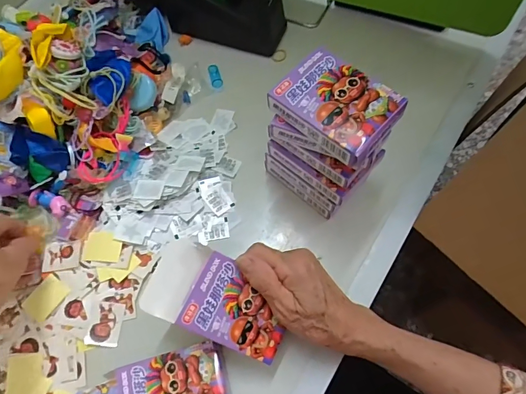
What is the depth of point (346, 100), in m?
0.30
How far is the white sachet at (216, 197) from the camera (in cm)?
42.6
